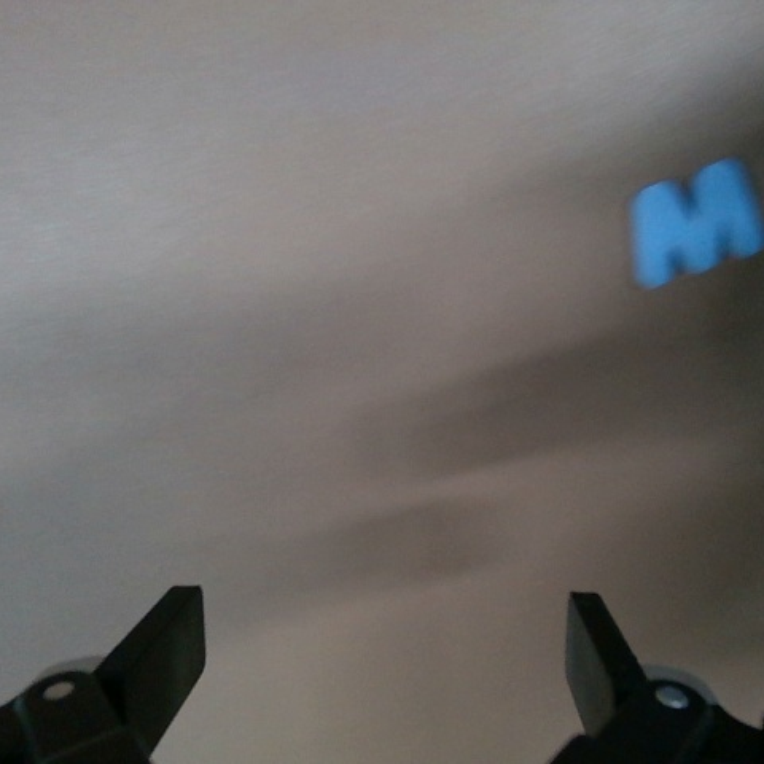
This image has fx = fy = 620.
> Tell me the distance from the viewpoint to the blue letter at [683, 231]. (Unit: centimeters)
I'd say 19.3 centimeters.
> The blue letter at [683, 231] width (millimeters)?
Maybe 28 millimeters.
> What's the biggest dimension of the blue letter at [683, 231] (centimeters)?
Probably 4.2 centimeters.
